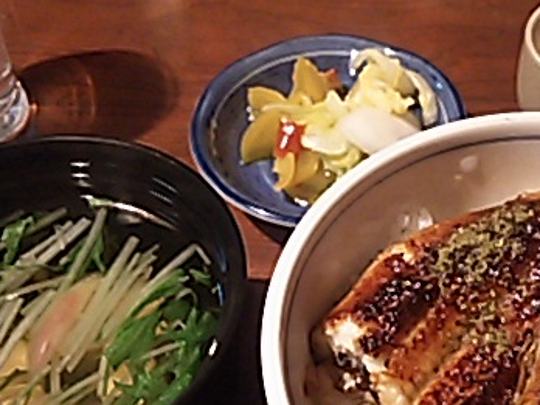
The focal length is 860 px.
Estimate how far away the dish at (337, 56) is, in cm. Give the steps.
Endpoints: (215, 190), (423, 58)
True span ≈ 10.2 cm
Apparent span = sqrt((423 - 215)^2 + (190 - 58)^2) = 246 px
Depth = focal length * true span / apparent span = 860 * 10.2 / 246 = 35.7 cm
